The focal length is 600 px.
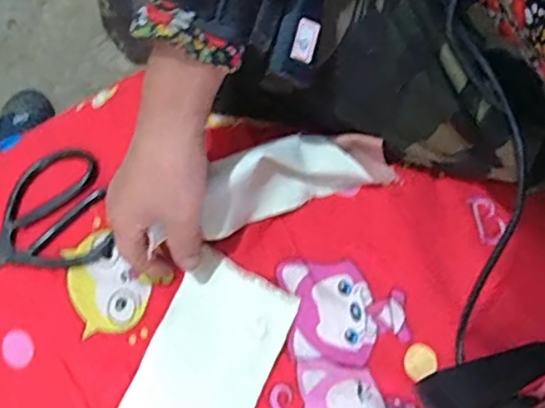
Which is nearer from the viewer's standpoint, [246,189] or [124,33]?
[246,189]

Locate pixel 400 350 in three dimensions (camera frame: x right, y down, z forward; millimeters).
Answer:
(91, 104, 423)

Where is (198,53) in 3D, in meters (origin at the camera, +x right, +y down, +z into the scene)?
(-0.041, -0.083, 0.328)

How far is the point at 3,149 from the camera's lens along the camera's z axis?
0.511m

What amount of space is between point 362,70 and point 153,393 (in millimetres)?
267

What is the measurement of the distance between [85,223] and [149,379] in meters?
0.128

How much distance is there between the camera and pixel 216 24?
12.87 inches

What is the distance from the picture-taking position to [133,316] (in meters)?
0.436

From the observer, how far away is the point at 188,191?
0.366 meters

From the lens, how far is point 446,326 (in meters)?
0.418

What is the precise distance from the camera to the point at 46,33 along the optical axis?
105.6 centimetres

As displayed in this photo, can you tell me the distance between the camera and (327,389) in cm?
42.3

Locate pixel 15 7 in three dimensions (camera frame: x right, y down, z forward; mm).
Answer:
(-465, -357, 1072)

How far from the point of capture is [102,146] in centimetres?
48.3

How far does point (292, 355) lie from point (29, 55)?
2.768 ft

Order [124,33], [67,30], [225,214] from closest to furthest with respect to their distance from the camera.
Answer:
[225,214], [124,33], [67,30]

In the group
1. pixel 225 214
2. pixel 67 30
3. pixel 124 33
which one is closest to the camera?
pixel 225 214

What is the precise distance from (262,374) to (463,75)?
24.2 centimetres

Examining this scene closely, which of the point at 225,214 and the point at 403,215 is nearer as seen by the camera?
the point at 225,214

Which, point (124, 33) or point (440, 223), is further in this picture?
point (124, 33)

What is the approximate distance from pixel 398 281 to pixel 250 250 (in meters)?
0.109

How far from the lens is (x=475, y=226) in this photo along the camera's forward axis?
44.5cm

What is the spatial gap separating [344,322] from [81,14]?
847 millimetres
